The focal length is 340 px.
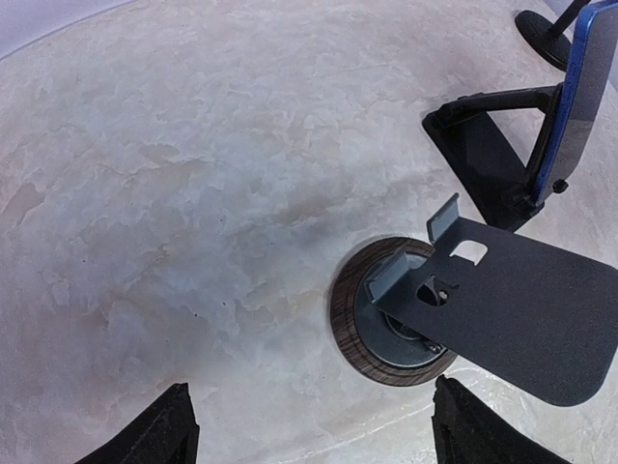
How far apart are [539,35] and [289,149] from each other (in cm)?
39.9

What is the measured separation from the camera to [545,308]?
10.0 centimetres

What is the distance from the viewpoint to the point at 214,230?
202 millimetres

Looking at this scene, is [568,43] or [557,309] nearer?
[557,309]

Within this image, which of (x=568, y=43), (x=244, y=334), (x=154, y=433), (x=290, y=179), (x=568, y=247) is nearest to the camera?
(x=154, y=433)

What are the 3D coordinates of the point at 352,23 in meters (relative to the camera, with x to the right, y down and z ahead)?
(0.041, -0.199, 0.283)

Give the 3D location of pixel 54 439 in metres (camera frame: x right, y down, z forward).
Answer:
(-0.160, 0.130, 0.143)

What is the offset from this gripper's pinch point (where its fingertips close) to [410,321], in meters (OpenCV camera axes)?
(0.038, -0.016, 0.033)

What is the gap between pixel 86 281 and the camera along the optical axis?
179 mm

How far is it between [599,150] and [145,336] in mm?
488

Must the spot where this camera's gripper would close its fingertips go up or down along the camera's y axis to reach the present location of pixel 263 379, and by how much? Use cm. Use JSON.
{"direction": "down", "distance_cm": 3.2}

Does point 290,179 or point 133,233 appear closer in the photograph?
point 133,233

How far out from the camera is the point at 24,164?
193mm

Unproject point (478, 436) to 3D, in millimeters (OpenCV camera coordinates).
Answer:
(40, 48, 64)

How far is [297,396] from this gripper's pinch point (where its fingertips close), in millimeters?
96

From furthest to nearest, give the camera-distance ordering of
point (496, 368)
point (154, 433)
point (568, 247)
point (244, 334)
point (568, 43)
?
point (568, 43) → point (568, 247) → point (244, 334) → point (496, 368) → point (154, 433)

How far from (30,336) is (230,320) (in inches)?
5.44

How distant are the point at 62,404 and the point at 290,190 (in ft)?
0.668

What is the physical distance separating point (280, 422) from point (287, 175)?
15.3 centimetres

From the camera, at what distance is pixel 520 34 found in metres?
0.344

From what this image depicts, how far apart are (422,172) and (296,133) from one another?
0.312 ft

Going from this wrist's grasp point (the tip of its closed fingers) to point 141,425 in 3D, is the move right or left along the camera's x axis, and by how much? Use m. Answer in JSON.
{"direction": "left", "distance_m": 0.042}

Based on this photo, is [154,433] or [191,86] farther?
[191,86]

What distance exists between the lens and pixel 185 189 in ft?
0.681

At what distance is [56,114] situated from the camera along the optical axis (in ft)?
0.687

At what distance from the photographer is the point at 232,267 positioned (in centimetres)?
19.7

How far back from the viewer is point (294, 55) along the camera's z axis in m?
0.257
